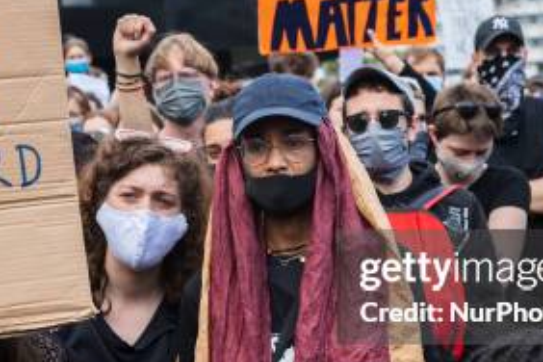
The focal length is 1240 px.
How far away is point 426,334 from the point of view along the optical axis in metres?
3.21

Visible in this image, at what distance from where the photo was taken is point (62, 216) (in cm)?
244

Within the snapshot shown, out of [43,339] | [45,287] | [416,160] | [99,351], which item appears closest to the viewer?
[45,287]

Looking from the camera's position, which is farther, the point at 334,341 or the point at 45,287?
the point at 334,341

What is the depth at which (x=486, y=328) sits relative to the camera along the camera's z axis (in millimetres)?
3245

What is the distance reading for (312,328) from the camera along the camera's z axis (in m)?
2.96

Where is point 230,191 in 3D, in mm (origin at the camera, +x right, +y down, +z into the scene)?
(-108, 27, 3228)

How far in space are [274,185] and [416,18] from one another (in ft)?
14.6

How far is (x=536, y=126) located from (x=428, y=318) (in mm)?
3418

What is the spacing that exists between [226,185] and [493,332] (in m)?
0.77

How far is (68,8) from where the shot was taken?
1523cm

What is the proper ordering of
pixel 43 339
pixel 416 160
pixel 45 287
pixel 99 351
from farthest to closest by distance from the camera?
pixel 416 160
pixel 99 351
pixel 43 339
pixel 45 287

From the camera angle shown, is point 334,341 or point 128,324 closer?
point 334,341

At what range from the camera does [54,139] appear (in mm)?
2439

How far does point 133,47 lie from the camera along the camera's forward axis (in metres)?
4.61

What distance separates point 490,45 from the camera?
264 inches

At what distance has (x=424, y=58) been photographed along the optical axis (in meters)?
8.52

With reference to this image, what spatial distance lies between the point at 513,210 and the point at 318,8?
291 cm

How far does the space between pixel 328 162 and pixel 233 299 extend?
422 mm

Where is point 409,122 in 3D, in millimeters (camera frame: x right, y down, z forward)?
(500, -214, 4535)

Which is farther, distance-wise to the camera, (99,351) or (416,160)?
(416,160)

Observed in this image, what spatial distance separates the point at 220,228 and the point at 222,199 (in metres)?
0.09

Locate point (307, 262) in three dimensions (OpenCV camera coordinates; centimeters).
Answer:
(9, 20, 306)
